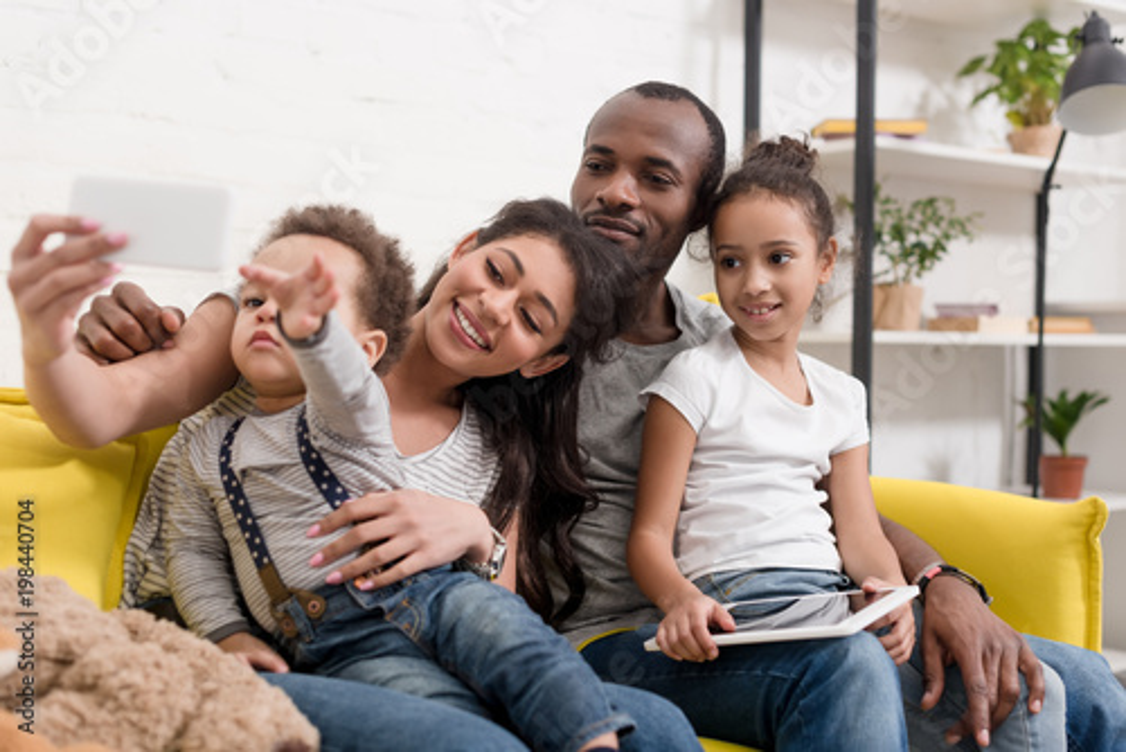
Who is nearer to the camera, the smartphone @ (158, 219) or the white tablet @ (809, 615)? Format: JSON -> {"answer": "smartphone"}
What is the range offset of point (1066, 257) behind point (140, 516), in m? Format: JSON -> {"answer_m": 1.73}
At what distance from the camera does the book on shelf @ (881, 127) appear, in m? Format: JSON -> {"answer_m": 2.80}
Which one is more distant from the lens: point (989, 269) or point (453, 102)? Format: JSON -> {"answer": "point (989, 269)"}
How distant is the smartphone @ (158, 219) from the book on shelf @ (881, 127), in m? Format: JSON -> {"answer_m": 1.69}
